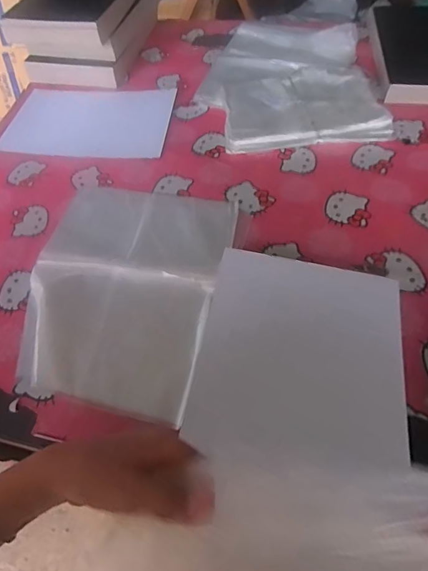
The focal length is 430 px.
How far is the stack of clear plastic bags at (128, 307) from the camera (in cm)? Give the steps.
Edge pixels: (153, 193), (104, 408)
Actual size ~ 34.9 cm
Apparent size = sqrt((153 - 104)**2 + (408 - 193)**2) = 221 px
Distance = focal length * actual size / apparent size = 430 * 34.9 / 221 = 67.9 cm
